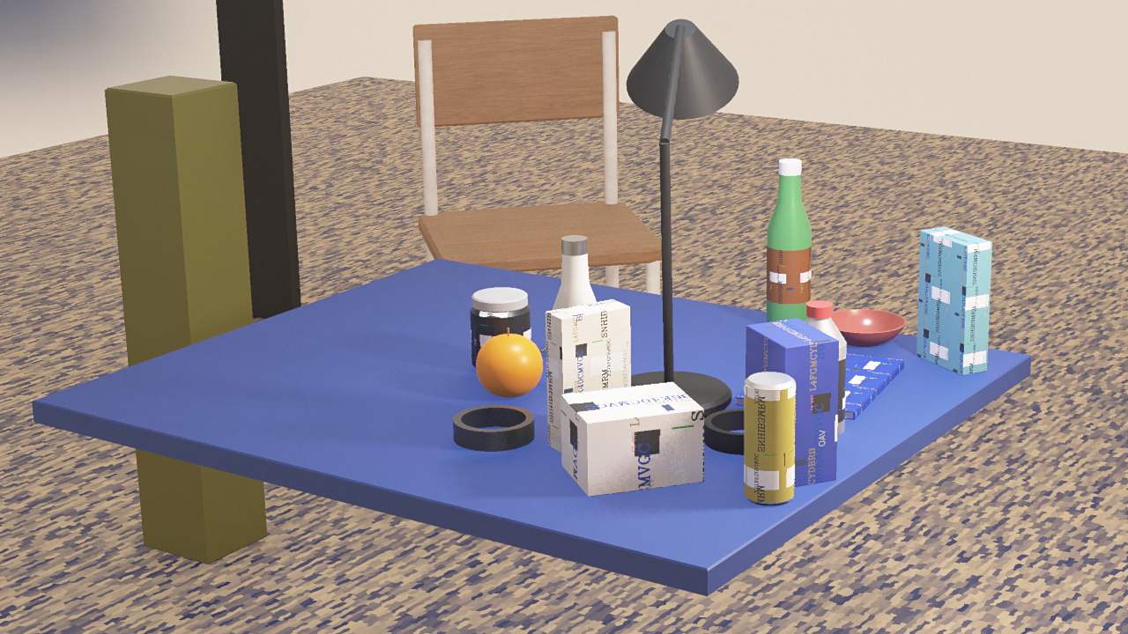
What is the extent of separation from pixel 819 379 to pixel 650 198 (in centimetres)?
415.0

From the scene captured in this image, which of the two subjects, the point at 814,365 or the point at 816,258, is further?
the point at 816,258

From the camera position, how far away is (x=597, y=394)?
218.6 centimetres

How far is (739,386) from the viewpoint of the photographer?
246.9cm

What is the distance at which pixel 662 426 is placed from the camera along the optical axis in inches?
83.53

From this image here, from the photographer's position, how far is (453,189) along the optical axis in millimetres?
6417

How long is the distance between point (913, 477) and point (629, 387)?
178.0 cm

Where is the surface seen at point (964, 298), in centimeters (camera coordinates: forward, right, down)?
(246.4, 49.8, -2.2)

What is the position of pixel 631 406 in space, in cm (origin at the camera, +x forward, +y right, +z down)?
(214.4, 7.3, 9.7)

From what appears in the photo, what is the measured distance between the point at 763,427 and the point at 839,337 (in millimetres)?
253

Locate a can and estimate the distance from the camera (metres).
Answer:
(769, 438), 2.058 metres

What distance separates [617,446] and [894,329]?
2.032ft

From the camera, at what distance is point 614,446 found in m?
2.112

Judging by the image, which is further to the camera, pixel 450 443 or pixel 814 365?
pixel 450 443

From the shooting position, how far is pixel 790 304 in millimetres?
2673

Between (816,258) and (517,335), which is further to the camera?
(816,258)

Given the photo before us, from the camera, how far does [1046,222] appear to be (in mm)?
5831

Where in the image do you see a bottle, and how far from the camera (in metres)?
[789, 249], 2.652 metres

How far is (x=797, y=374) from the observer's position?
2098 mm
